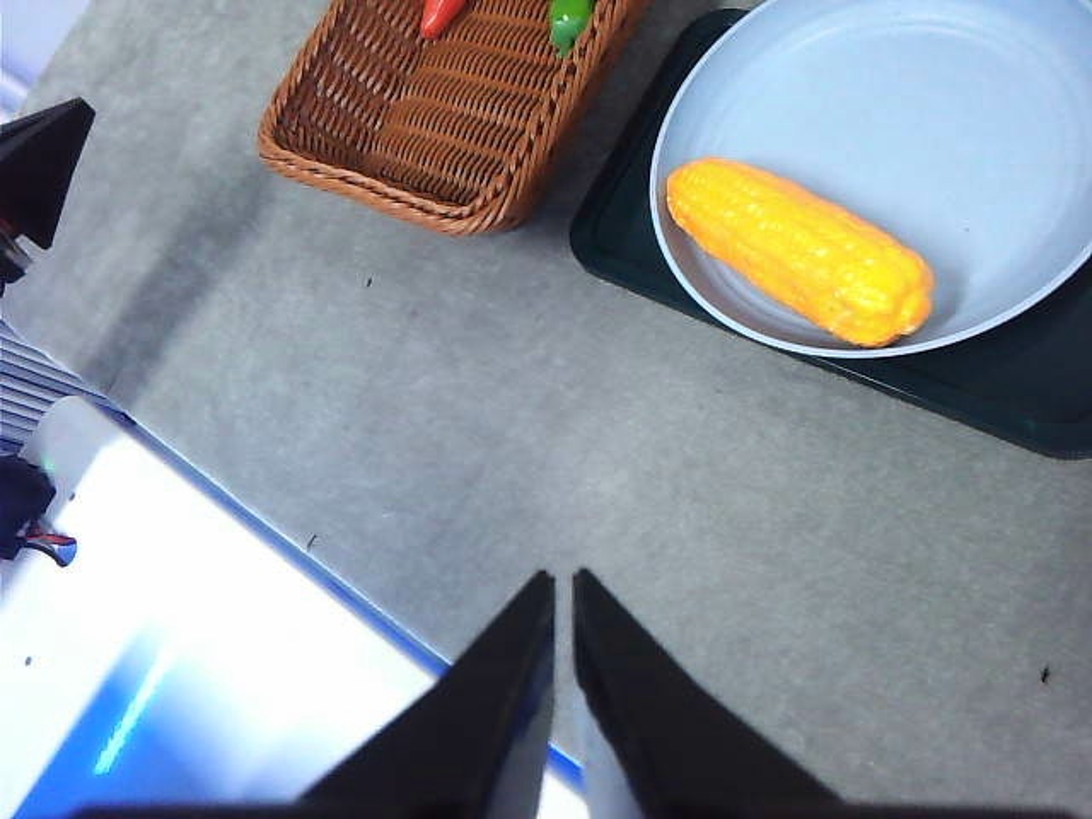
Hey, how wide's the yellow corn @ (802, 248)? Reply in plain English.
The breadth of the yellow corn @ (802, 248) is about 0.044 m.
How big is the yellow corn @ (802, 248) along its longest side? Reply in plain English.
At its longest, the yellow corn @ (802, 248) measures roughly 0.129 m.
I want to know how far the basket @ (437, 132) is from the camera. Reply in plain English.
From where the picture was taken, the basket @ (437, 132) is about 0.466 m away.
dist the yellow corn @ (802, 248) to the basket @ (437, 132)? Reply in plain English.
The real-world distance between the yellow corn @ (802, 248) and the basket @ (437, 132) is approximately 0.252 m.
